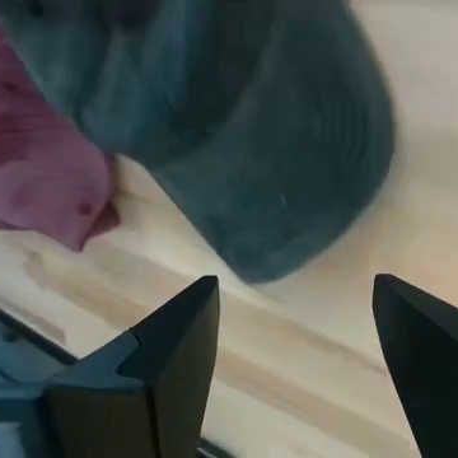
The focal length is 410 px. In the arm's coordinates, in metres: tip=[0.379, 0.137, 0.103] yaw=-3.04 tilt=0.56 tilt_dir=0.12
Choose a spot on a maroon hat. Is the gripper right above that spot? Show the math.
Maroon hat: at (1, 141)
Going straight down, the gripper lands at: (412, 195)
Error right in the image ≈ -0.270 m
Error up in the image ≈ 0.010 m
Image right, in the arm's axes = (cos(yaw), sin(yaw)) = (cos(-3.04), sin(-3.04)) = (-0.995, -0.101)
Image up, in the arm's axes = (-sin(yaw), cos(yaw)) = (0.101, -0.995)
Move = error right · image right + error up · image up = -0.270 · (-0.995, -0.101) + 0.010 · (0.101, -0.995) = (0.270, 0.017) m
Goal = tip + move = (0.379, 0.137) + (0.270, 0.017) = (0.649, 0.154) m
Distance to move = √(0.270² + 0.017²) = 0.271 m
Lined up (within 0.02 m)? 0.271 ≥ 0.02, so no
